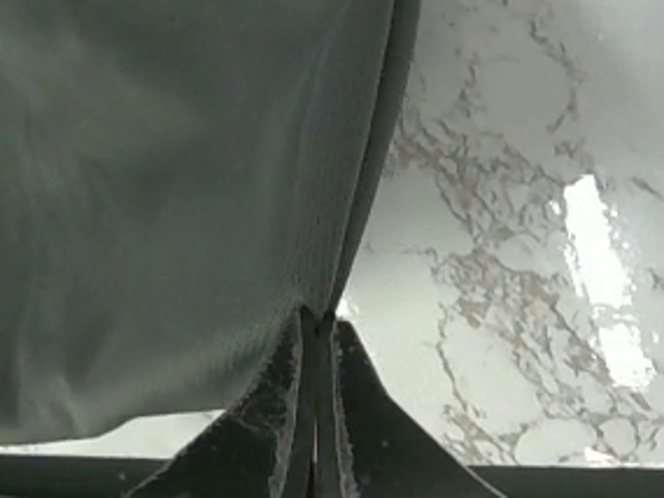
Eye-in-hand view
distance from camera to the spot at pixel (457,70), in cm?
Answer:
Close to 20.8cm.
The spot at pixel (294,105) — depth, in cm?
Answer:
The camera is 22.7cm from the spot at pixel (294,105).
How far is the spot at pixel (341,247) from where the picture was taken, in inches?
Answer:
Roughly 9.1in from the viewpoint.
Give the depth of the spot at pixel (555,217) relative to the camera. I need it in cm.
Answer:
It's 20.7cm away.
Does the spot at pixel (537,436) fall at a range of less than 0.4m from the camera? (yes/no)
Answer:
Yes
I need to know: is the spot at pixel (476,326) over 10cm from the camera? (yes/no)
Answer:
Yes
